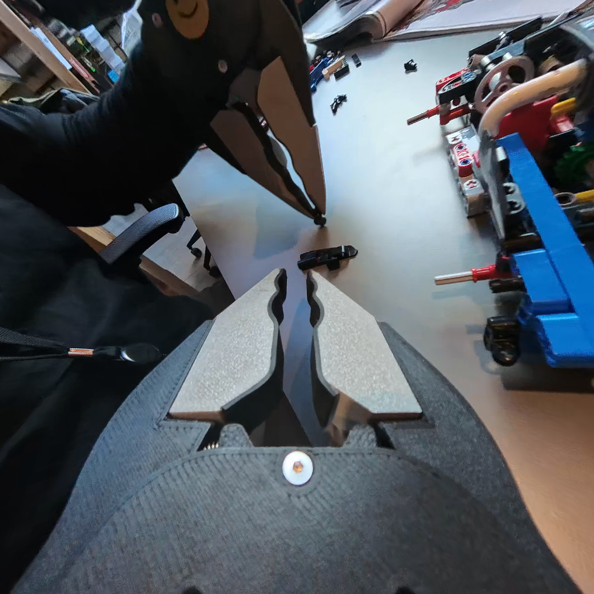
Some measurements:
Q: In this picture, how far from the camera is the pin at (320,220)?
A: Around 21.2 centimeters.
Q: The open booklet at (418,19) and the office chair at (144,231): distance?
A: Around 51.9 centimeters.
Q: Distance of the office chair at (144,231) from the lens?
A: Around 44.9 centimeters.
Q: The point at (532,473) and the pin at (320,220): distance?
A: Around 18.8 centimeters.
